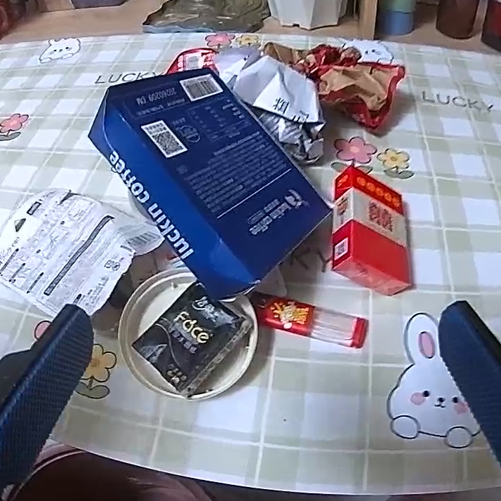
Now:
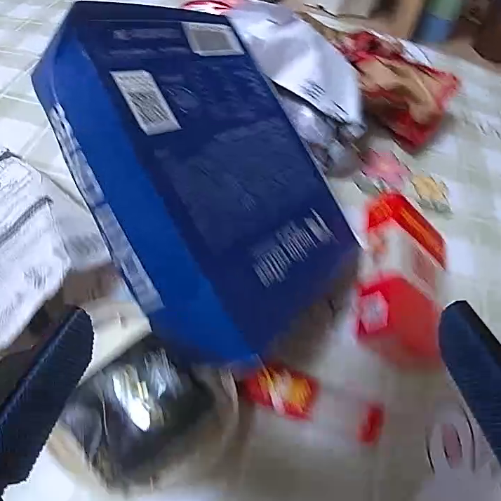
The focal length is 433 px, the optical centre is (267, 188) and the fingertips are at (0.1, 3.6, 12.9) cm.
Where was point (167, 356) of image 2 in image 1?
[208, 300]
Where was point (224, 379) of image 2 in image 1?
[245, 308]
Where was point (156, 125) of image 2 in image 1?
[174, 153]
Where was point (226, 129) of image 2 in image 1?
[221, 147]
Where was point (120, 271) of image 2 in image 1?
[175, 250]
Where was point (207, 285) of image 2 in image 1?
[220, 241]
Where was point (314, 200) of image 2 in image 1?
[290, 182]
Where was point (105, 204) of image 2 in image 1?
[158, 209]
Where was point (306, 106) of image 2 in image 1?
[279, 117]
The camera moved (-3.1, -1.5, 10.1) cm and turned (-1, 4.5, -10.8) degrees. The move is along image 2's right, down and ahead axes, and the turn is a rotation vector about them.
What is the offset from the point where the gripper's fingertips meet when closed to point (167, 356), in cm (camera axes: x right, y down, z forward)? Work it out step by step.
Match in image 1: (208, 300)
Lens distortion: too large to triangulate
Estimated depth ≈ 17.1 cm
Right of the camera ≈ -4.3 cm
Down from the camera ≈ 7.1 cm
Offset = (right, down, depth) - fingertips = (-4.3, 7.1, 17.1) - (0.1, 3.6, 12.9) = (-4.4, 3.5, 4.2) cm
Between the fingers? no
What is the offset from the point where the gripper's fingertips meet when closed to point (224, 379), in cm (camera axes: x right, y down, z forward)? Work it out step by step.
Match in image 1: (245, 308)
Lens distortion: too large to triangulate
Estimated depth ≈ 17.3 cm
Right of the camera ≈ -1.9 cm
Down from the camera ≈ 8.2 cm
Offset = (right, down, depth) - fingertips = (-1.9, 8.2, 17.3) - (0.1, 3.6, 12.9) = (-2.0, 4.6, 4.4) cm
Between the fingers? no
